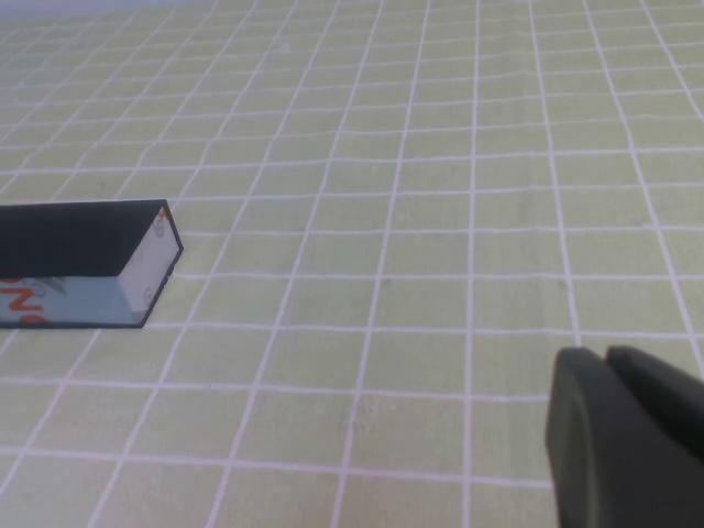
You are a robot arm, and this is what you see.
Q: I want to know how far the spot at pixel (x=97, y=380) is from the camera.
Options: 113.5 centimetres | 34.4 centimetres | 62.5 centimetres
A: 34.4 centimetres
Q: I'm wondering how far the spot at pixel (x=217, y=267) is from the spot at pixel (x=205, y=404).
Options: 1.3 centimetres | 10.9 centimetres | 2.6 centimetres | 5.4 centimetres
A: 10.9 centimetres
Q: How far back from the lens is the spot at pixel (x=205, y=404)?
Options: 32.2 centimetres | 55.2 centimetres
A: 32.2 centimetres
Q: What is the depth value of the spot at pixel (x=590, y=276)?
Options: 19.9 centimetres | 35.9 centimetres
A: 35.9 centimetres
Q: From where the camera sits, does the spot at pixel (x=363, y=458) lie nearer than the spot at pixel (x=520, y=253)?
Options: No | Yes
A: Yes
